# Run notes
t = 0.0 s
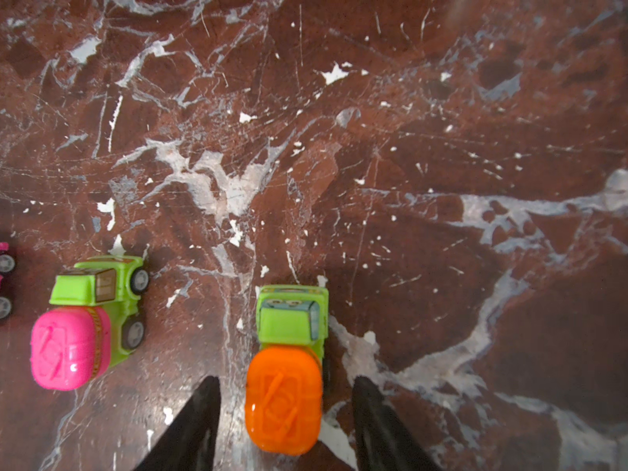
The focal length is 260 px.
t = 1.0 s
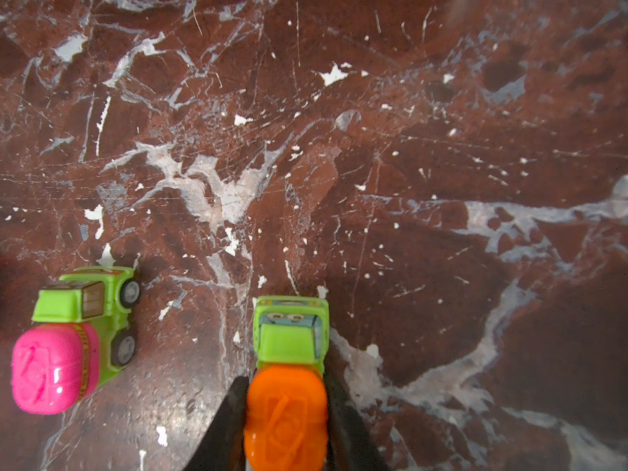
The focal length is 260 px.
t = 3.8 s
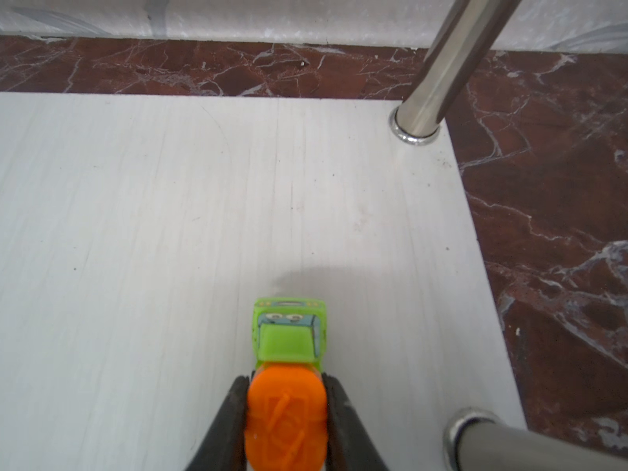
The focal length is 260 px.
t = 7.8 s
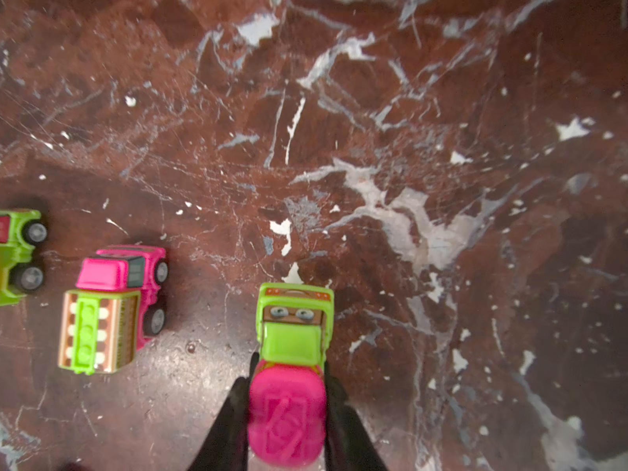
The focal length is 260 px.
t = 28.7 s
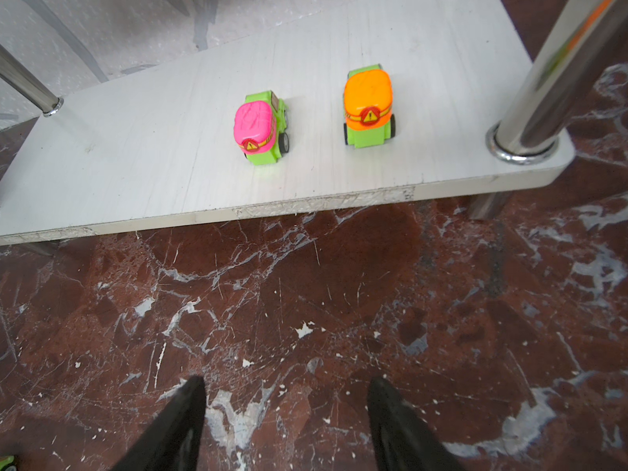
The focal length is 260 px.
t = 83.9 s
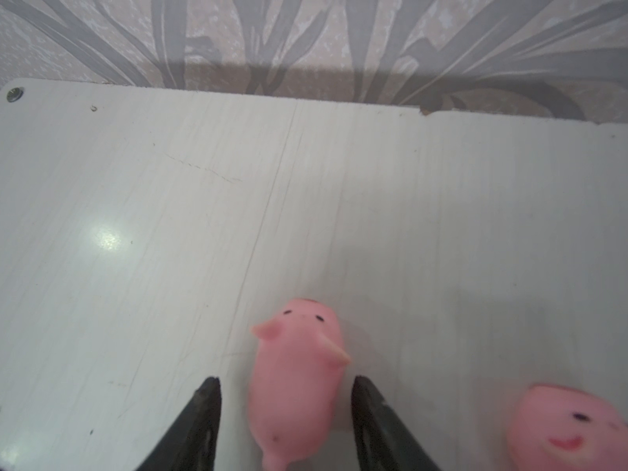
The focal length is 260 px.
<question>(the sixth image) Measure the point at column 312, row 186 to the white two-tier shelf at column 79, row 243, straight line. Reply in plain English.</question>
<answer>~0.127 metres</answer>
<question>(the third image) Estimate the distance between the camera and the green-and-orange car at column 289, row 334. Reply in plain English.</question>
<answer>0.084 metres from the camera.</answer>
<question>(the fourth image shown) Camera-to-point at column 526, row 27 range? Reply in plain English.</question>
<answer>The depth is 0.140 metres.</answer>
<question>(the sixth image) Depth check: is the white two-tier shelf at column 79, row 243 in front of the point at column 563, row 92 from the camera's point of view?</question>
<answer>Yes.</answer>
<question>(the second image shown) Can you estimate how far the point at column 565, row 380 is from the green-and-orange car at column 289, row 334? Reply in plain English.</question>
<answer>They're about 0.107 metres apart.</answer>
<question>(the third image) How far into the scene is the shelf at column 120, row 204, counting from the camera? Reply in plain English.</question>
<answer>Maybe 0.132 metres.</answer>
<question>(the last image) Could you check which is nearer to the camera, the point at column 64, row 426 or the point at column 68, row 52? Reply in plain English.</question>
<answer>the point at column 64, row 426</answer>
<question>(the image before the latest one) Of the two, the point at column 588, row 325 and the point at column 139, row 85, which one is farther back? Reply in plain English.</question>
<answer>The point at column 139, row 85, I'd say.</answer>
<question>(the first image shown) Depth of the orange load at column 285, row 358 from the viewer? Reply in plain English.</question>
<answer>Around 0.087 metres.</answer>
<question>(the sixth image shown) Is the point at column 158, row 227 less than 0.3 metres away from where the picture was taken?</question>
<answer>Yes.</answer>
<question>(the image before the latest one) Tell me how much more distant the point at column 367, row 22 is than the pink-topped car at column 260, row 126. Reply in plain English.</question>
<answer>Looks like 0.072 metres.</answer>
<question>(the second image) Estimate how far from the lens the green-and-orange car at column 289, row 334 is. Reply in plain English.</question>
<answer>The depth is 0.086 metres.</answer>
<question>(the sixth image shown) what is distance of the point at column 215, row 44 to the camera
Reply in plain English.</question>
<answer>It's roughly 0.315 metres from the lens.</answer>
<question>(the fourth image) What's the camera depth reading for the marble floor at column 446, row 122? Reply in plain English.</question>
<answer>The depth is 0.137 metres.</answer>
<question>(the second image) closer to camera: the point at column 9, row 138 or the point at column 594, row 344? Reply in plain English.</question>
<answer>Should be the point at column 594, row 344.</answer>
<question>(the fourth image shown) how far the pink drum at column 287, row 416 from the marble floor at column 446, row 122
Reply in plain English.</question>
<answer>About 0.137 metres.</answer>
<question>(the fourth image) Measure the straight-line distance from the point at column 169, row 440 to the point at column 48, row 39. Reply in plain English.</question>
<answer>It's about 0.221 metres.</answer>
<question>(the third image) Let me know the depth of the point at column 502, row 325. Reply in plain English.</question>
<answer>Around 0.203 metres.</answer>
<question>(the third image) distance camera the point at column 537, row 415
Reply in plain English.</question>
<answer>Depth: 0.184 metres.</answer>
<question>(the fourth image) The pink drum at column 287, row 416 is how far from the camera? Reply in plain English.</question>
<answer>About 0.080 metres from the camera.</answer>
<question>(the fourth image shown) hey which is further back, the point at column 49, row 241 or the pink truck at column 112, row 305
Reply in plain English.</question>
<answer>The more distant is the point at column 49, row 241.</answer>
